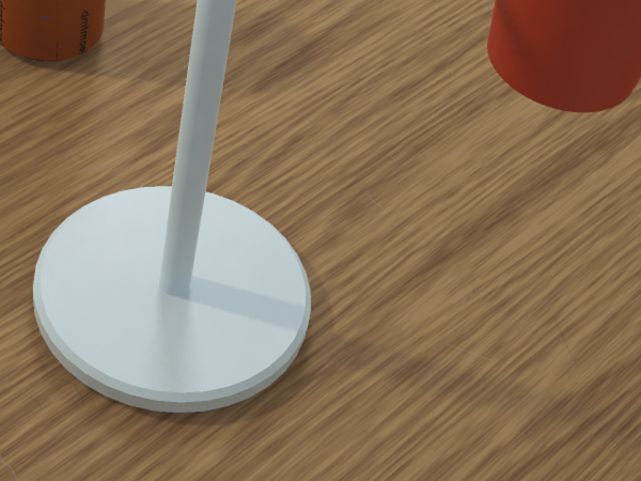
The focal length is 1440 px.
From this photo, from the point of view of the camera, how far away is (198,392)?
63.1cm

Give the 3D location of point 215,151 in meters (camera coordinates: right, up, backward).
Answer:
(-0.055, 0.047, -0.752)

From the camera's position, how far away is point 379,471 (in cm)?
63.7

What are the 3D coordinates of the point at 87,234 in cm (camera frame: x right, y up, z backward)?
(-11.1, 0.3, -68.0)

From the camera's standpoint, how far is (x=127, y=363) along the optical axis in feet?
2.083

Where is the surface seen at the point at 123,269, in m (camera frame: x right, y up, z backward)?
(-0.092, -0.014, -0.670)

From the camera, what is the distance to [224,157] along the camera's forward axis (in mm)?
750

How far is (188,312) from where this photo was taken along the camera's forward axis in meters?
0.660

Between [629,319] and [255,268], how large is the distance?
19.0cm

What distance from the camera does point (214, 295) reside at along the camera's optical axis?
66.9 cm

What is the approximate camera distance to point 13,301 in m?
0.664

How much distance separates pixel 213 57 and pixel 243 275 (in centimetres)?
15.1

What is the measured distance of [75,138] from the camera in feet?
2.430

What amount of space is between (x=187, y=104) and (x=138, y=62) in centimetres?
21.7

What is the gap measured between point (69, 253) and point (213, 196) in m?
0.081

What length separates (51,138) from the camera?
738 millimetres

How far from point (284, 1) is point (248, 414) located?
29.5 centimetres
